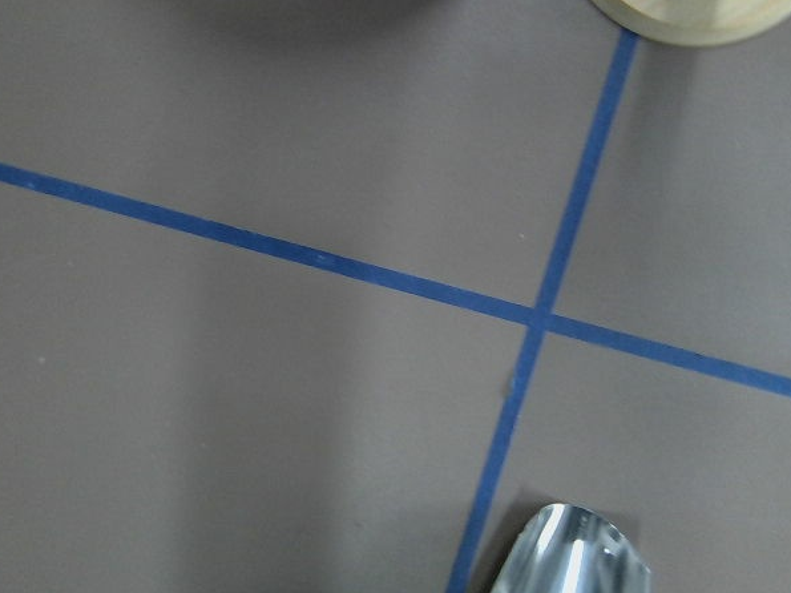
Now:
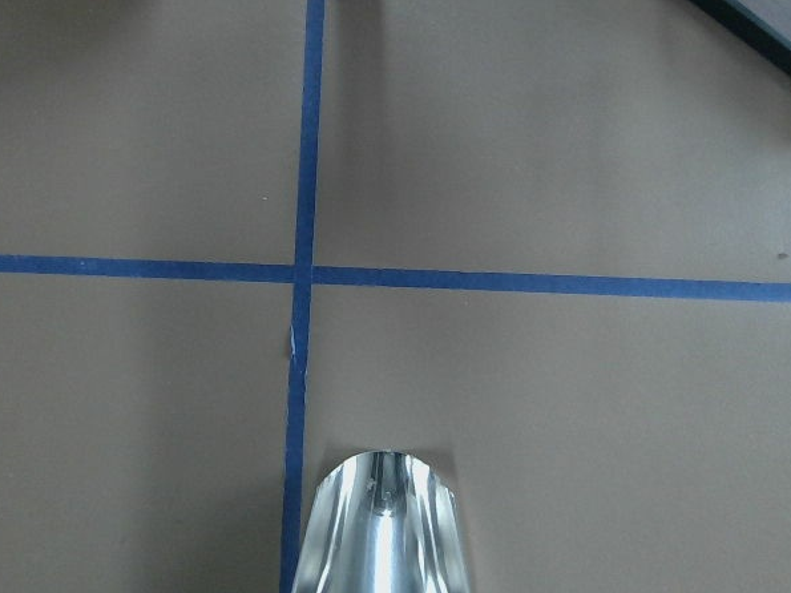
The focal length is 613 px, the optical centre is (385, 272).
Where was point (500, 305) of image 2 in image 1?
[724, 395]
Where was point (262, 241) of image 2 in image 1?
[508, 277]
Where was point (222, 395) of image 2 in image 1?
[431, 418]
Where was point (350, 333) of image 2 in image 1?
[571, 387]
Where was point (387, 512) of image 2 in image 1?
[578, 567]
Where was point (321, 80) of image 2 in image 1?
[610, 126]
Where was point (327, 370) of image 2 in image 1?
[540, 418]
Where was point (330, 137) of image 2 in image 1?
[604, 188]
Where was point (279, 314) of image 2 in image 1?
[507, 353]
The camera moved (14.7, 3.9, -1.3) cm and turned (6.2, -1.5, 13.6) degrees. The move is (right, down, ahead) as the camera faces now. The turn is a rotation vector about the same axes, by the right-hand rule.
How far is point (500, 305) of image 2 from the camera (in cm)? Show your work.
In image 1: (724, 395)
Lens distortion: small
Corrected for the turn = (724, 395) rotated by (-6.2, 1.5, -13.6) degrees = (781, 378)
Parallax in x = 781 - 500 = 281 px
Pixels from centre = 781 - 385 = 396 px
Depth = (focal length · move right - pixels from centre · move ahead) / parallax = (613 · 14.7 - 396 · (-1.3)) / 281 = (9011.1 - (-514.8)) / 281 = 9525.9 / 281 = 33.9 cm
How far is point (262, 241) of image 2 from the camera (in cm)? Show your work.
In image 1: (508, 277)
Lens distortion: small
Corrected for the turn = (508, 277) rotated by (-6.2, 1.5, -13.6) degrees = (531, 312)
Parallax in x = 531 - 262 = 269 px
Pixels from centre = 531 - 385 = 146 px
Depth = (focal length · move right - pixels from centre · move ahead) / parallax = (613 · 14.7 - 146 · (-1.3)) / 269 = (9011.1 - (-189.8)) / 269 = 9200.9 / 269 = 34.2 cm
